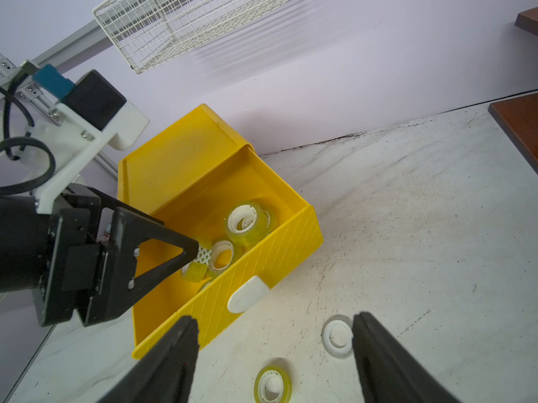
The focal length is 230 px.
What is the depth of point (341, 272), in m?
0.368
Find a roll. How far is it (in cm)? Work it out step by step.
Pixel: (273, 385)
Edge pixels: (254, 384), (291, 384)
Size in pixels = 291 - 254 = 37 px
Actual size ≈ 5.0 cm
Distance from the camera = focal length * actual size / size in pixels = 230 * 5.0 / 37 = 31.1 cm
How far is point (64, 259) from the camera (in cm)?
13.0
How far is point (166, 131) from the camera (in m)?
0.402
